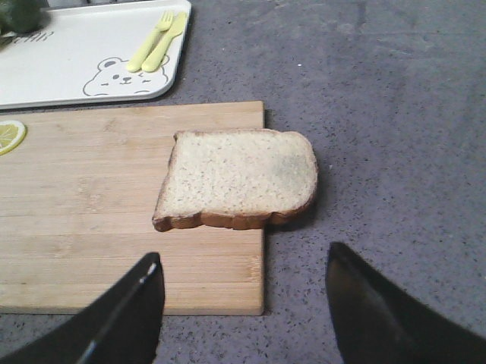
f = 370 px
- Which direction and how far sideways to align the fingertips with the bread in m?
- I'd say 0.008 m left.
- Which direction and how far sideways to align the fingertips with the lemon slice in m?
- I'd say 0.264 m left.
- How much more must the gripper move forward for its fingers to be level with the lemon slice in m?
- I'd say 0.318 m.
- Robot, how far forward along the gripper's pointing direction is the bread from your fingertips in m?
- 0.206 m in the pointing direction.
